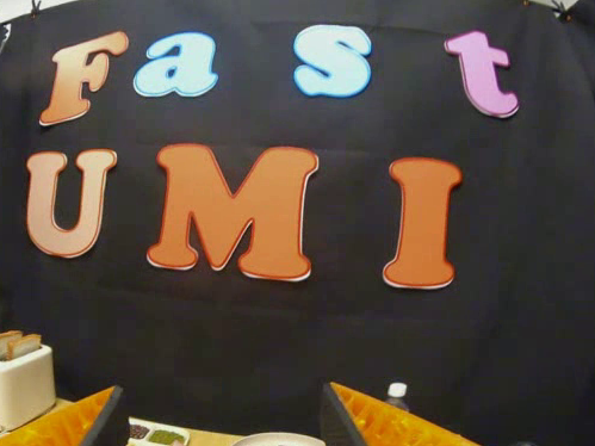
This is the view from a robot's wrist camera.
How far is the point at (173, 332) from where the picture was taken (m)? 0.758 m.
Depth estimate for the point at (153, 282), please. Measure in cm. 77.9 cm.
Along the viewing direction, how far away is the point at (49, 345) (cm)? 77.2 cm.
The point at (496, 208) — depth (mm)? 750 mm.
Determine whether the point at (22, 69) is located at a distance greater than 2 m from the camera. No.
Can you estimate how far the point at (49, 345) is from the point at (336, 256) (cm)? 72.5 cm.
